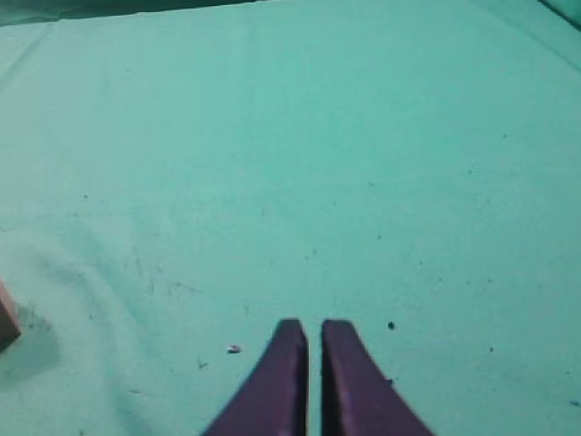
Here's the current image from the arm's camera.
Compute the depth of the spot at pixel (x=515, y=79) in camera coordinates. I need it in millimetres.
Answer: Approx. 452 millimetres
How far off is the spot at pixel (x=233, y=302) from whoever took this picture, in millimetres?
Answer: Approx. 303 millimetres
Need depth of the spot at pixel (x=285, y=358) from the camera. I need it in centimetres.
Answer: Approx. 9.8 centimetres
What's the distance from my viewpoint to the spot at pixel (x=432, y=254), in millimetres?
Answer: Approx. 315 millimetres
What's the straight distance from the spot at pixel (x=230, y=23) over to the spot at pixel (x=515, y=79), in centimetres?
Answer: Approx. 29.2 centimetres
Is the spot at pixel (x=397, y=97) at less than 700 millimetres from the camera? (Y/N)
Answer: Y
